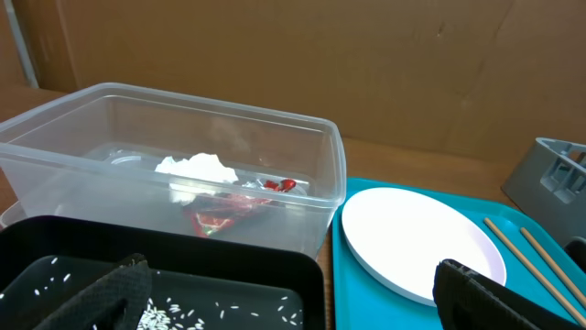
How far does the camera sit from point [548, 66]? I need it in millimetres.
532mm
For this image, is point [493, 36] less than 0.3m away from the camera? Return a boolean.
false
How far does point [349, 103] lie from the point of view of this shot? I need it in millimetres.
593mm
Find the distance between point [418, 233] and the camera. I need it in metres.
0.377m
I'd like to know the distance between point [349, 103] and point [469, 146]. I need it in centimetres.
27.3cm
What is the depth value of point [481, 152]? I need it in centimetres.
62.6cm
